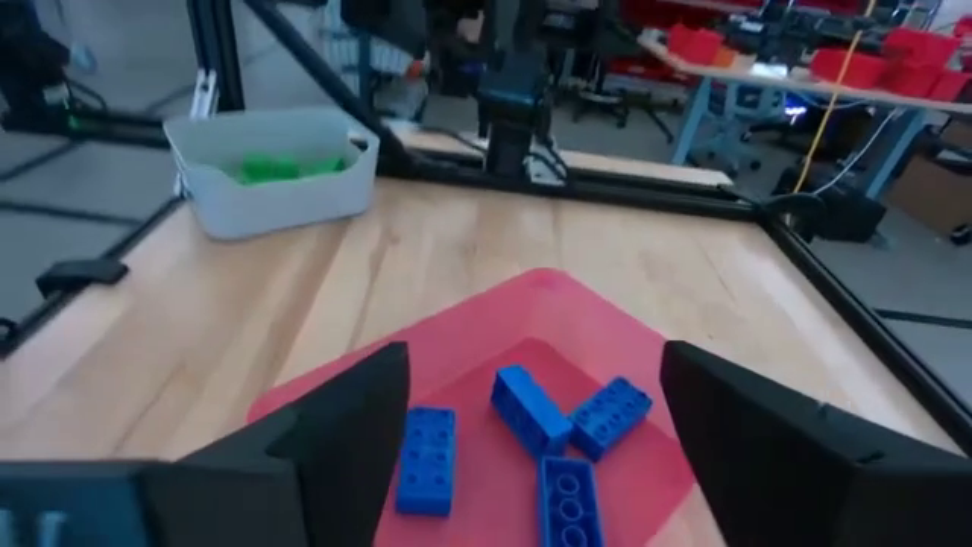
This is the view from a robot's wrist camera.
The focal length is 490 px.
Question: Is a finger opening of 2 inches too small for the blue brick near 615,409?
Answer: no

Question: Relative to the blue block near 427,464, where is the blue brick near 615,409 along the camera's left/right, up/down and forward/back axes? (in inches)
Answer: 4.9 inches right, then 0.6 inches up, then 2.3 inches forward

